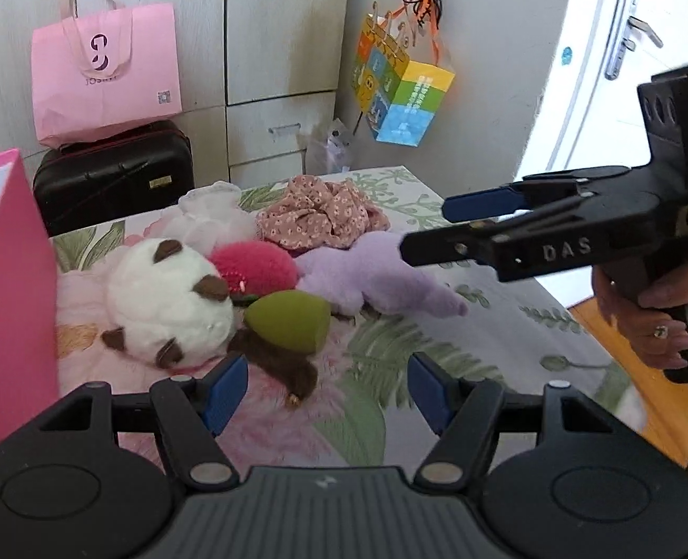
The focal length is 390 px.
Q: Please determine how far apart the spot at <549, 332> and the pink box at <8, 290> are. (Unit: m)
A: 0.379
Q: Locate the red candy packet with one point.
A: no red candy packet visible
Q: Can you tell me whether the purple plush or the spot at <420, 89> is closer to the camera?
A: purple plush
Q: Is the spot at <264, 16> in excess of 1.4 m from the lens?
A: nope
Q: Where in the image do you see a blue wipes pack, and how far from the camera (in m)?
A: no blue wipes pack in view
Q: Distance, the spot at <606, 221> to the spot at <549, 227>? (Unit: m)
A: 0.026
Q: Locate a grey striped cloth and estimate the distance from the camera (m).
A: can't see any grey striped cloth
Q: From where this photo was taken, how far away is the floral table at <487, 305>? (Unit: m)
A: 0.307
